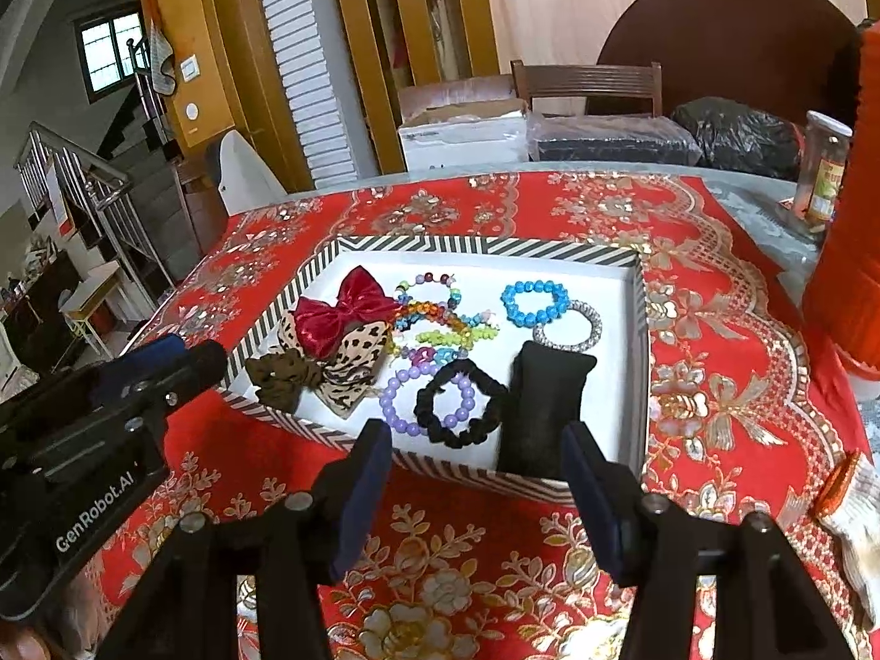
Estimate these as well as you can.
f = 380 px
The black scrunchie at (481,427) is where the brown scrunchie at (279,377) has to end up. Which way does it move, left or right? right
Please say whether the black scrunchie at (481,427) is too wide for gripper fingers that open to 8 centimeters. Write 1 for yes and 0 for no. 0
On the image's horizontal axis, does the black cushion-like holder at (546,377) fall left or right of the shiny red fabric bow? right
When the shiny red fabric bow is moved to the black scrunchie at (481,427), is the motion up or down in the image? down
